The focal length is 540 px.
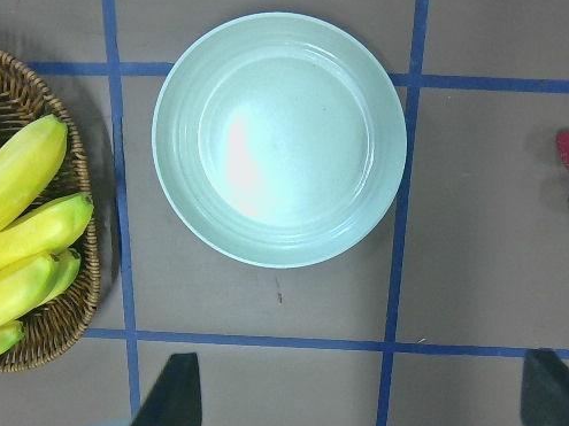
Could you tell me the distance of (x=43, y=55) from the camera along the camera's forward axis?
0.443 meters

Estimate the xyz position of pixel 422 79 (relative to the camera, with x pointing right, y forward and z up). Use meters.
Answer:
(0.109, 0.421, 0.105)

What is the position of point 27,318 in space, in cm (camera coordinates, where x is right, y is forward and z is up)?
(-22.5, 48.5, -9.3)

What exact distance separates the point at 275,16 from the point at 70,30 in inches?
6.47

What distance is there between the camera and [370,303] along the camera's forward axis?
18.70 inches

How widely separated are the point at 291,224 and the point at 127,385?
23.0 cm

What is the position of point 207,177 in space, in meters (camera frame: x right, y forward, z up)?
(-0.063, 0.447, 0.029)

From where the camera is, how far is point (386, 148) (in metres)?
0.422

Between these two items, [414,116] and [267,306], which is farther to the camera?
[267,306]

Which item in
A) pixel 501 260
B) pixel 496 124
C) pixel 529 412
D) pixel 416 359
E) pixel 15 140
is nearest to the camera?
pixel 529 412

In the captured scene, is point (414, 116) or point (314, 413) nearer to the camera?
point (414, 116)

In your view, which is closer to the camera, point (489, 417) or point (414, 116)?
point (414, 116)

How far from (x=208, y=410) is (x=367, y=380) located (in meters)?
0.156

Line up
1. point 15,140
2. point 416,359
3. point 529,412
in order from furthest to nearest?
point 416,359 > point 15,140 > point 529,412

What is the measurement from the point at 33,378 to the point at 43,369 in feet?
0.049

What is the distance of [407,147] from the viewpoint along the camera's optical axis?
1.429 ft

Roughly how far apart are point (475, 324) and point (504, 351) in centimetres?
4.0

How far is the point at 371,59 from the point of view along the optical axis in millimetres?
395

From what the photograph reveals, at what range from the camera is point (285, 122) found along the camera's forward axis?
0.433 m

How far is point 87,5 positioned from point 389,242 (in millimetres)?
305

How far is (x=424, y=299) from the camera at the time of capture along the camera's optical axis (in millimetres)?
470

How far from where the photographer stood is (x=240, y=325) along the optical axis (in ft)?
1.612

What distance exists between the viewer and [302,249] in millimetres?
447
